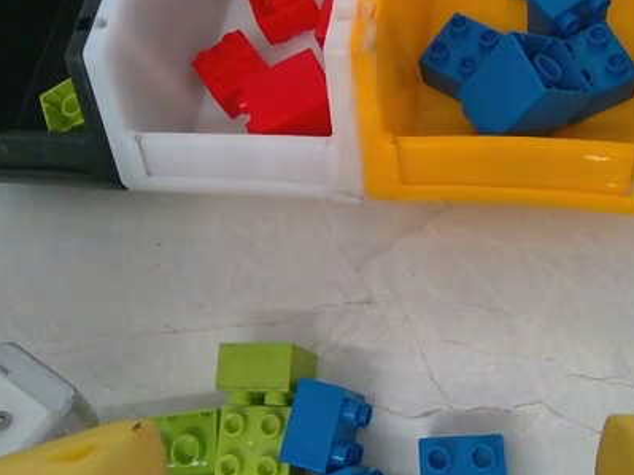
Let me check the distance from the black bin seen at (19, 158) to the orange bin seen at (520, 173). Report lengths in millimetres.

245

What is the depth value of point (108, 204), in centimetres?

34.4

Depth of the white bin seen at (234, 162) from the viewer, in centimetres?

27.9

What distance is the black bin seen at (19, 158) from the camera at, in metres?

0.325

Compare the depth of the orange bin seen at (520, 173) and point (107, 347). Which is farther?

point (107, 347)

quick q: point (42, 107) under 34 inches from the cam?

yes

